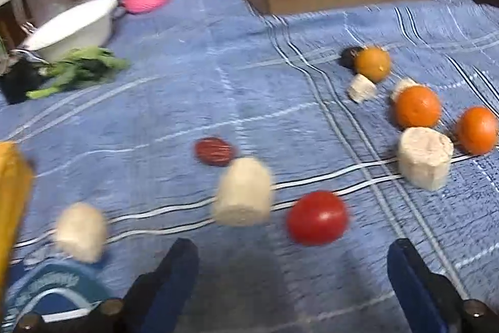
[request] Suppose someone mistakenly exchanged the positions of the dark red date and the red tomato at column 318, row 216. Would the dark red date end up on the left or right of the red tomato at column 318, row 216 from this camera's view?
a: left b: right
[reply] b: right
[request] Would pushing the dark red date to the right, as seen from the camera, move it toward the red tomato at column 318, row 216?
a: yes b: no
[reply] a: yes
[request] Suppose the gripper picks items starting from the bottom of the frame and working up. Which of the red tomato at column 318, row 216 or the dark red date does it pick first?
a: the dark red date b: the red tomato
[reply] b: the red tomato
